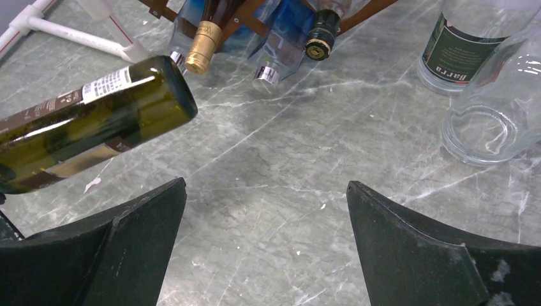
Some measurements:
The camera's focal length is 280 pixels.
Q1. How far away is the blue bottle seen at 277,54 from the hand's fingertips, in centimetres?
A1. Around 26.6 cm, I'd say.

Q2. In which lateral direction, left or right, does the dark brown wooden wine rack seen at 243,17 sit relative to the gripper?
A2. Left!

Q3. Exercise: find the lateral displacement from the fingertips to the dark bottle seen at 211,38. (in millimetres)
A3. About 76 mm to the left.

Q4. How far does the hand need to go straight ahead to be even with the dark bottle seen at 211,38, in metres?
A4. Approximately 0.250 m.

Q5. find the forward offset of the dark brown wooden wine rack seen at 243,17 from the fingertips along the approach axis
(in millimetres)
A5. Something like 337 mm.

